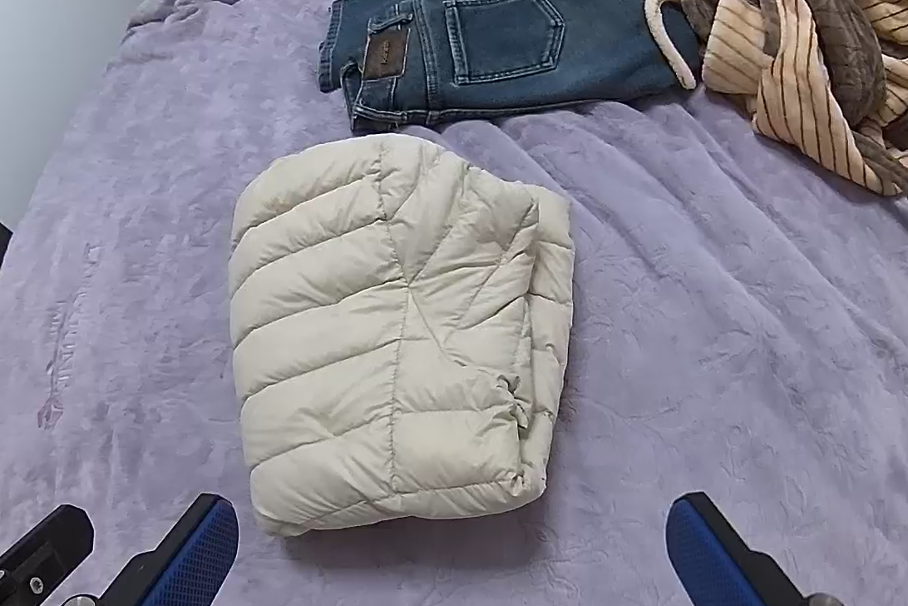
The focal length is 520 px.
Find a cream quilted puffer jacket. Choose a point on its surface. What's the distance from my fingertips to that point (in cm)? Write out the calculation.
Where the fingertips would meet: at (456, 495), depth ≈ 12.9 cm
Cream quilted puffer jacket: at (402, 286), depth ≈ 32.6 cm
Ahead = object depth - fingertip depth = 32.6 - 12.9 = 19.7 cm
Right of the fingertips ≈ -3.3 cm
Down from the fingertips ≈ -7.9 cm
Total distance = √(ahead² + right² + down²) = √(19.7² + (-3.3)² + (-7.9)²) = 21.5 cm
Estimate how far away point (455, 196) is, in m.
0.332
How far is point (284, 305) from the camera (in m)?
0.330
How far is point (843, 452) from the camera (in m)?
0.302
